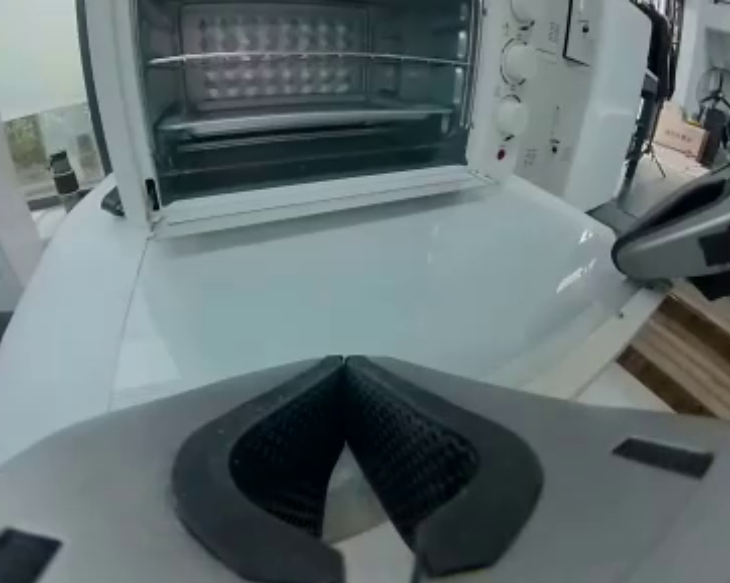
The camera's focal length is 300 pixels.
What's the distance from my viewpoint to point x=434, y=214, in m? Around 0.316 meters
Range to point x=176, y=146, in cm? Around 21.5 centimeters
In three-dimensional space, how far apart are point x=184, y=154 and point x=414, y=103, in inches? Around 11.7 inches
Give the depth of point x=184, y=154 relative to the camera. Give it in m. Around 0.233 meters
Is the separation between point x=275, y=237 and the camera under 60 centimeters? Yes
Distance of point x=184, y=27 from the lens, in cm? Around 25.2 centimeters
